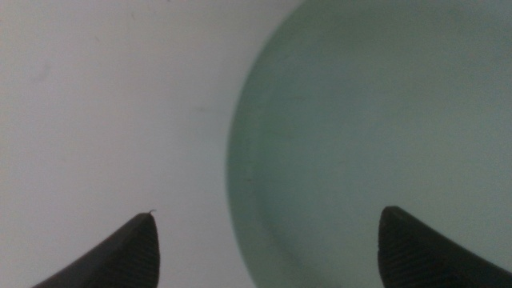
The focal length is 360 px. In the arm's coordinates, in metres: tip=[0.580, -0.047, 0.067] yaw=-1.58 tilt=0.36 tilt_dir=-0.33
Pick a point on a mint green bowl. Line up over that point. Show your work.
Mint green bowl: pixel (372, 129)
Where the gripper would land: (254, 201)
Error right in the image ≈ 0.059 m
Error up in the image ≈ 0.033 m
Image right, in the arm's axes = (cos(yaw), sin(yaw)) = (cos(-1.58), sin(-1.58)) = (-0.009, -1.000)
Image up, in the arm's axes = (-sin(yaw), cos(yaw)) = (1.000, -0.009)
Move = error right × image right + error up × image up = 0.059 × (-0.009, -1.000) + 0.033 × (1.000, -0.009) = (0.032, -0.059) m
New position = tip + move = (0.580, -0.047) + (0.032, -0.059) = (0.612, -0.106) m
Length of the move = √(0.032² + (-0.059)²) = 0.067 m
Lined up to begin with (within 0.02 m)? 0.067 ≥ 0.02, so no
